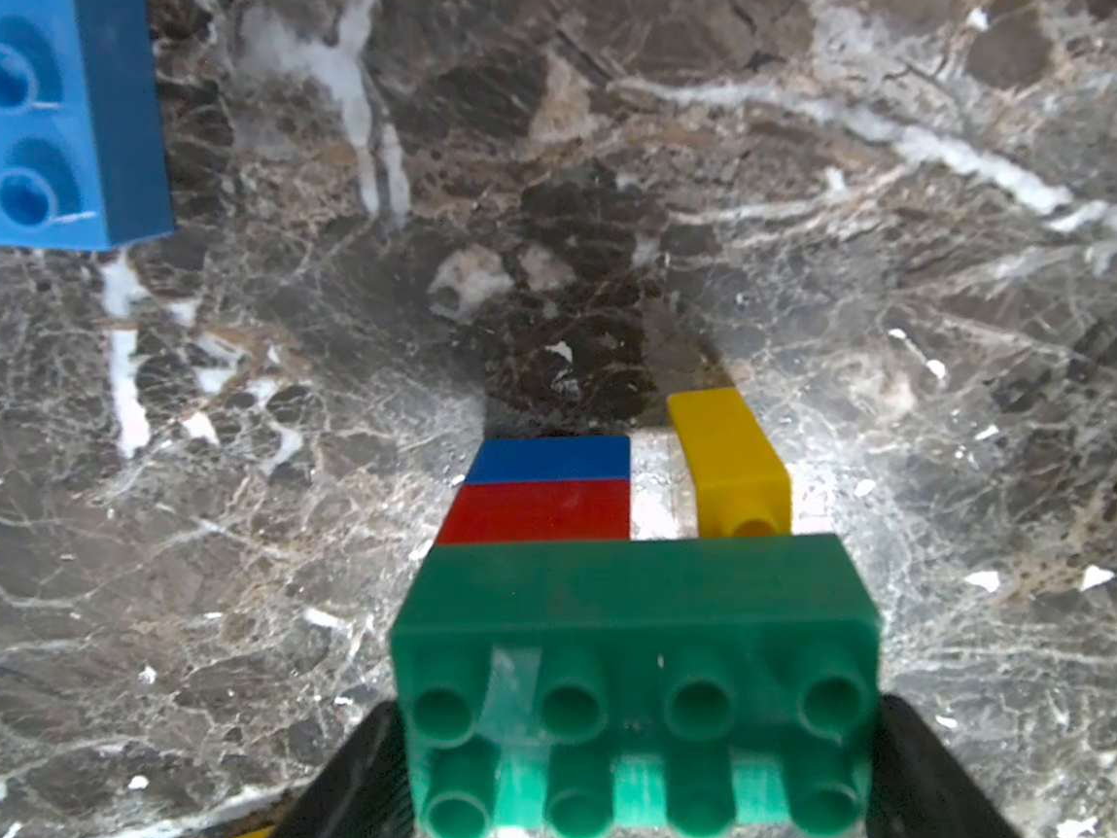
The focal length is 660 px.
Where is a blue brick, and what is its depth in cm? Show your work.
Pixel: (514, 460)
Edges: (474, 462), (630, 457)
Apparent span = sqrt((630 - 474)**2 + (462 - 457)**2) = 156 px
True span ~ 3.1 cm
Depth = focal length * true span / apparent span = 660 * 3.1 / 156 = 13.1 cm
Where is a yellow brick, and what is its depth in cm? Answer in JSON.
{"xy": [741, 480], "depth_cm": 10.9}
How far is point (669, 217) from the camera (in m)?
0.130
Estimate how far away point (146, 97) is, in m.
0.115
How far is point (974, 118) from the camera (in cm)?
12.8
